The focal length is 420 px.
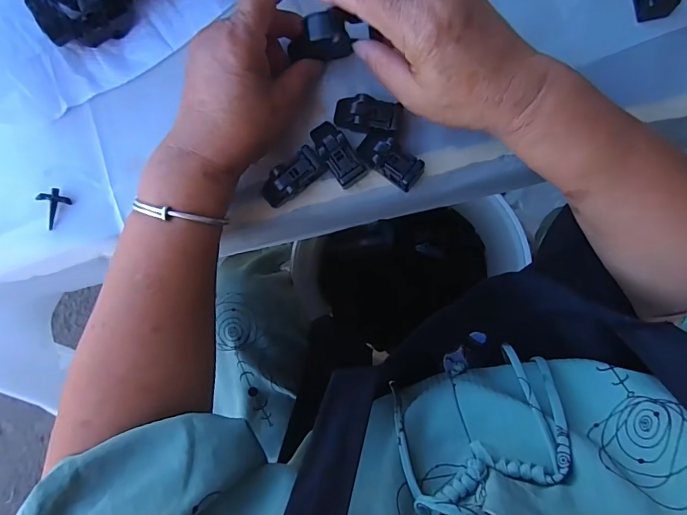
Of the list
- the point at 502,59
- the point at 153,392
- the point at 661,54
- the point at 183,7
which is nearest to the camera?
the point at 502,59

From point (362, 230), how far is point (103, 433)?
0.475 metres

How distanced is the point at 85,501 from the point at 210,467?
0.061 metres

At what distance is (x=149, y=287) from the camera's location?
0.259m

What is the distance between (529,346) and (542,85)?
180mm

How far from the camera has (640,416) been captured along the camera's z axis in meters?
0.219

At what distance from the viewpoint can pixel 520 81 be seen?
0.239 m

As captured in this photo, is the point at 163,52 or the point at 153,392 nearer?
the point at 153,392

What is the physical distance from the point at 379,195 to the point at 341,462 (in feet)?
0.638

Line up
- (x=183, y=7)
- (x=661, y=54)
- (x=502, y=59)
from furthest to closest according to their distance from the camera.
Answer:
1. (x=183, y=7)
2. (x=661, y=54)
3. (x=502, y=59)

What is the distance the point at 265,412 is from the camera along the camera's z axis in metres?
0.410

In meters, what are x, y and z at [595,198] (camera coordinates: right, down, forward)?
(0.157, -0.037, 0.256)

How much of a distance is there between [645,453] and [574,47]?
0.272 m

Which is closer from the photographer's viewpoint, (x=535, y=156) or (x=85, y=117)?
(x=535, y=156)

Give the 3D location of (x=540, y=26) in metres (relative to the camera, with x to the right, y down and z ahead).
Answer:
(0.147, -0.172, 0.308)

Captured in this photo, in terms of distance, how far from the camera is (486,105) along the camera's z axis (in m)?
0.245

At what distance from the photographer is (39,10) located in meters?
0.329

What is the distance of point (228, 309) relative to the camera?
419 mm

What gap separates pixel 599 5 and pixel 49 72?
0.422 metres

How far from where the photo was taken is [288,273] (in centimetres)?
51.2

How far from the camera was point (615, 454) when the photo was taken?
0.721ft

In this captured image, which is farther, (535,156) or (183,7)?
(183,7)

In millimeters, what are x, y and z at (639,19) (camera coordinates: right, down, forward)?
(217, -175, 300)
